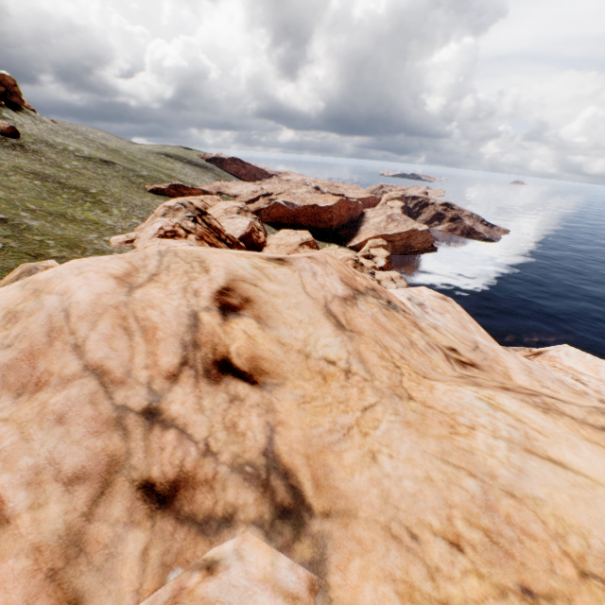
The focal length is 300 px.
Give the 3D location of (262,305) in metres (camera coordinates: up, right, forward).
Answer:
(-0.07, -0.83, 6.24)

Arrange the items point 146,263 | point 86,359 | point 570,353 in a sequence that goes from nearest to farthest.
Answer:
point 86,359 < point 146,263 < point 570,353

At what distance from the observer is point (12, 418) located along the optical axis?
3.41 meters

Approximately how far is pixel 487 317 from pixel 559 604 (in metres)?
61.4

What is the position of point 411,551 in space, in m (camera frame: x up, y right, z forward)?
(-2.65, 1.16, 3.22)

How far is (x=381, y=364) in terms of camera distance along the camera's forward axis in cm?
621

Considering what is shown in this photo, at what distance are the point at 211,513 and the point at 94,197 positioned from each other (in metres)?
60.9

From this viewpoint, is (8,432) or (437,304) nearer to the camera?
(8,432)

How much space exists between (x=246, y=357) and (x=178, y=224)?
41846 millimetres

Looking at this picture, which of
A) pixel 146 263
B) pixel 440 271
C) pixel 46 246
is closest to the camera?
pixel 146 263

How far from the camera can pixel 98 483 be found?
9.89 feet

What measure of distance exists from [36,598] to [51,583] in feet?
0.35

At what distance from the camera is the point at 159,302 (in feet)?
17.2

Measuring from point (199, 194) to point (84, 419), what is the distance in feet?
254

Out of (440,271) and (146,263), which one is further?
(440,271)

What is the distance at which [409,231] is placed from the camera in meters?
78.3

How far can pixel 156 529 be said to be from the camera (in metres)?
2.81

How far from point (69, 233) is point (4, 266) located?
1043cm

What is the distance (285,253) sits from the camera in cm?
5553

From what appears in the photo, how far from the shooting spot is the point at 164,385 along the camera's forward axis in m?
4.10

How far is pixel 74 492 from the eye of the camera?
9.61 feet

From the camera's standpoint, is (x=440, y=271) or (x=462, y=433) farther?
(x=440, y=271)

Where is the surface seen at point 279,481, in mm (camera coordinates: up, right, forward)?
(-2040, -264, 3445)
